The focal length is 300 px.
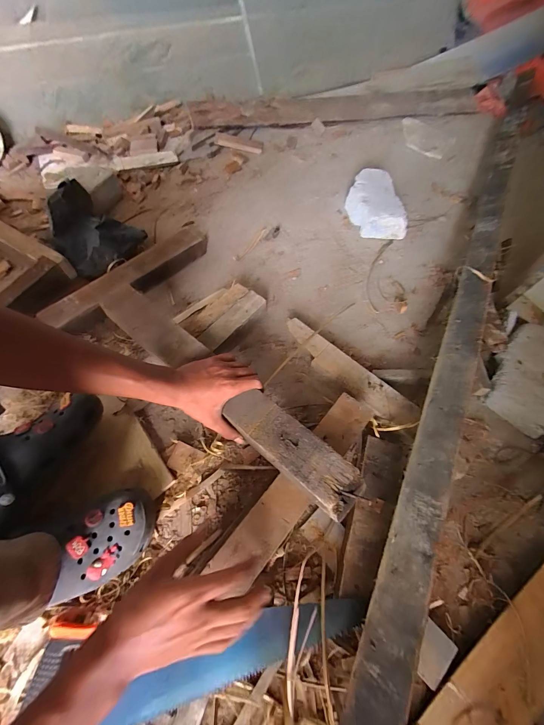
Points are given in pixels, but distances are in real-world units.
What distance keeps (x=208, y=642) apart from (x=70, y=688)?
11.4cm

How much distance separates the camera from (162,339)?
0.50 metres

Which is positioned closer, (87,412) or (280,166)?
(87,412)

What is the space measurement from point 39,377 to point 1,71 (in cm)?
110.1

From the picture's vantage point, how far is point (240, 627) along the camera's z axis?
0.985 feet

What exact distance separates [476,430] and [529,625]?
0.907 feet

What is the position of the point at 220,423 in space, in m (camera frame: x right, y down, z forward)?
(-0.075, 0.089, 0.433)

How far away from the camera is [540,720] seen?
14.81 inches

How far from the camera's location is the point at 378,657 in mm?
315

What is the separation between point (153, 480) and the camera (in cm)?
47.8

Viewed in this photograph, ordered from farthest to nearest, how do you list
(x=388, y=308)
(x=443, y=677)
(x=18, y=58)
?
1. (x=18, y=58)
2. (x=388, y=308)
3. (x=443, y=677)

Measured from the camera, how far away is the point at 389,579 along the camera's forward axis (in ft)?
1.15

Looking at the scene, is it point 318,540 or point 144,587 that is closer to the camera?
point 144,587

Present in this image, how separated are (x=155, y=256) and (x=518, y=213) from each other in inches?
40.11

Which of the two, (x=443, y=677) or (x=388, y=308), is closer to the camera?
(x=443, y=677)

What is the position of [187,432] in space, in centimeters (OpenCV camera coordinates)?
(-15.0, 12.4, 52.9)

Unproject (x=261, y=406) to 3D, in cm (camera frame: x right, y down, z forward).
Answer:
(-1.5, 6.6, 44.0)

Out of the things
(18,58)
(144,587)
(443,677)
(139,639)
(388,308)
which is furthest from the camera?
(18,58)

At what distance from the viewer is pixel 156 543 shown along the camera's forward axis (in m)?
0.45

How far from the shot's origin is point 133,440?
1.658 feet

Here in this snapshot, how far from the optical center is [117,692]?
0.26 metres

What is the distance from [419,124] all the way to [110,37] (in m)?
1.05

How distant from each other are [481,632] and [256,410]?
0.43 m
